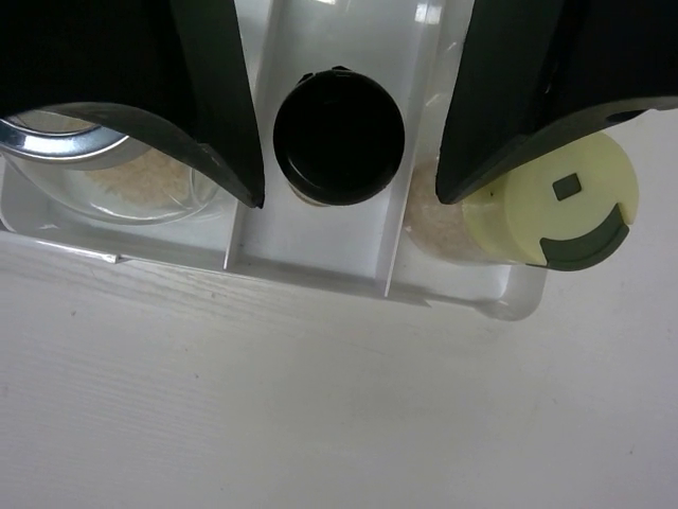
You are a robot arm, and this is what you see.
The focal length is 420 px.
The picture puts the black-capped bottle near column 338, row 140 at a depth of 4.9 inches.
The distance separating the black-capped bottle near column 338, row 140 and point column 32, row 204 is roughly 6.6 inches.
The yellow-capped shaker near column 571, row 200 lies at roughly 5.2 inches from the camera.
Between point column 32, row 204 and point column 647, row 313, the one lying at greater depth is point column 647, row 313.
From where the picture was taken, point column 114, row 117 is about 2.8 inches away.
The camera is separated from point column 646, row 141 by 9.6 inches.
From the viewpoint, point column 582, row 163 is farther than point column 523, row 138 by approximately 1.8 inches.
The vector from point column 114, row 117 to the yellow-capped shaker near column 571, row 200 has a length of 5.1 inches.
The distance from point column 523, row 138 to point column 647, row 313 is 9.2 inches.
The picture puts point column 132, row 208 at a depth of 8.8 inches.
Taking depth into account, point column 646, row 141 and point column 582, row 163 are 6.2 inches apart.
